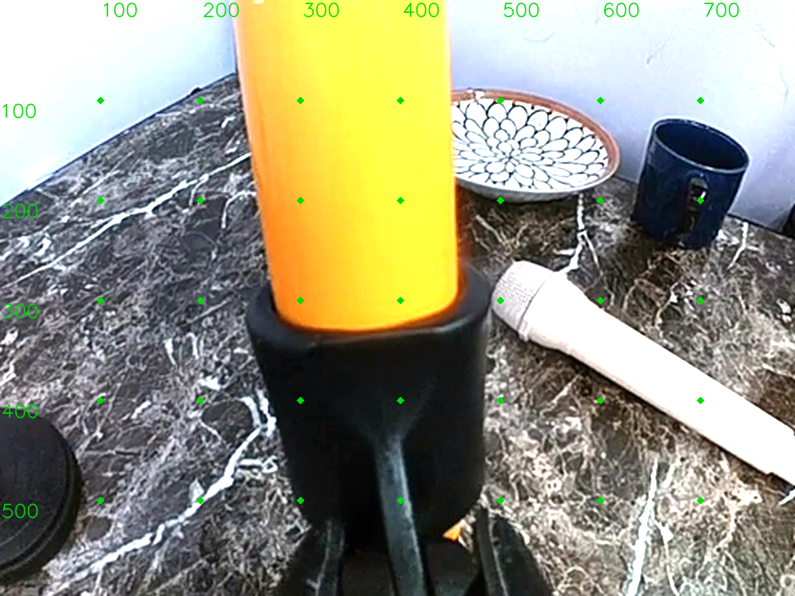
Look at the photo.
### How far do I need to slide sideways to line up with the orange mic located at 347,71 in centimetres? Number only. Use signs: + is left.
0.9

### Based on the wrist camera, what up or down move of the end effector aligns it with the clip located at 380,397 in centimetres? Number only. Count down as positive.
-3.5

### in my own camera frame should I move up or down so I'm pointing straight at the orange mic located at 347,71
up

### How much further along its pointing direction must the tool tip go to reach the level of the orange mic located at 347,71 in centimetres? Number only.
0.9

